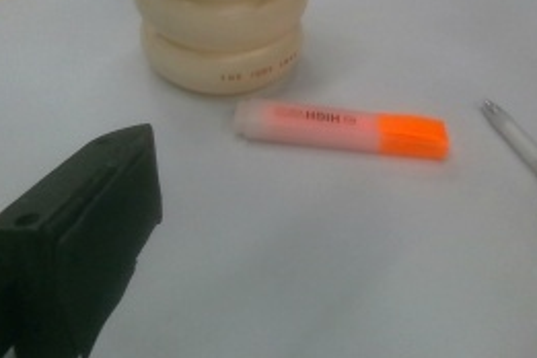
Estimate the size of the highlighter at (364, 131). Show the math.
Physical size ~ 12.1 cm
Edges: (234, 120), (449, 139)
Size in pixels = sqrt((449 - 234)**2 + (139 - 120)**2) = 216 px
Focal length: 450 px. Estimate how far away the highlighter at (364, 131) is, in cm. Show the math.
Distance = focal length * physical size / size in pixels = 450 * 12.1 / 216 = 25.2 cm
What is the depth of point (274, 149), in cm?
24.8
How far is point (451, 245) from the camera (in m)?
0.216
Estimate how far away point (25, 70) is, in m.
0.270
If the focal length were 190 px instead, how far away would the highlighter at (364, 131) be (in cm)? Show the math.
Distance = focal length * physical size / size in pixels = 190 * 12.1 / 216 = 10.6 cm
